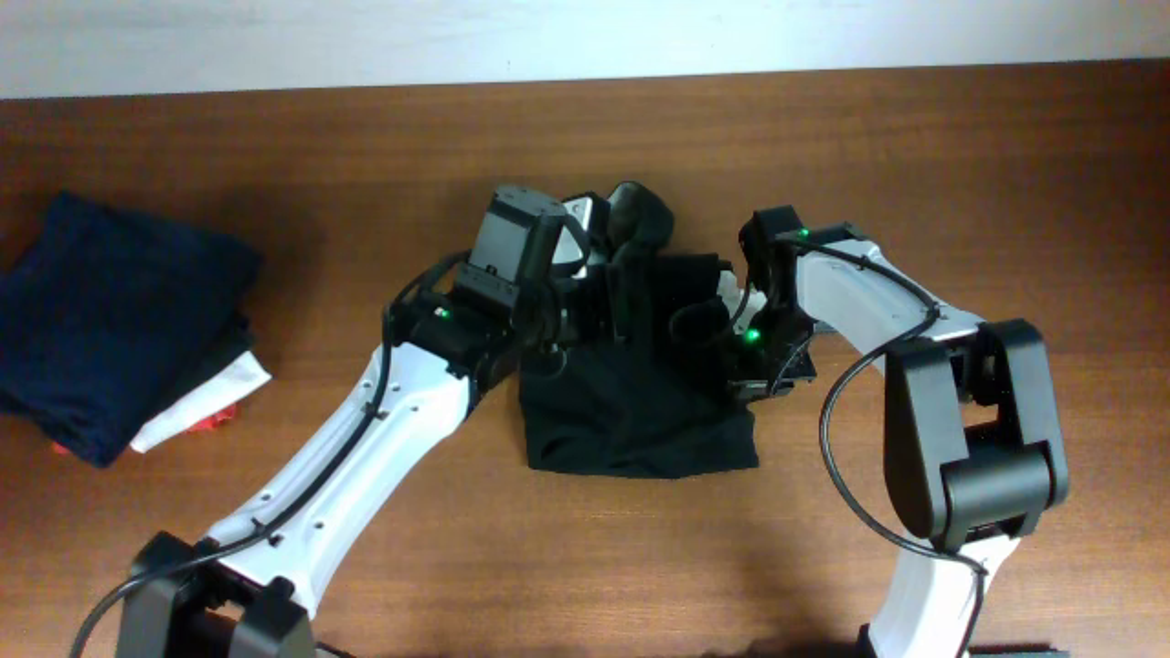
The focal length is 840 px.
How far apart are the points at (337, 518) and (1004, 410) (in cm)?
42.7
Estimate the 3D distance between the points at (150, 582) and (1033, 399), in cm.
50.8
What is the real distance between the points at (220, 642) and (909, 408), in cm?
42.0
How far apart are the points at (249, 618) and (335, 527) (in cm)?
6.4
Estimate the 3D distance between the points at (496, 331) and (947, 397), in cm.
28.8
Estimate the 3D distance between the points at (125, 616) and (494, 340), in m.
0.259
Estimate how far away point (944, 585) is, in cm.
57.8
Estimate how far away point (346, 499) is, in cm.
46.1
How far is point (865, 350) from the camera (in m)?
0.616
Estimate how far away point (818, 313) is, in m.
0.684
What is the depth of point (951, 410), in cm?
51.0
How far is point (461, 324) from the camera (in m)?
0.559
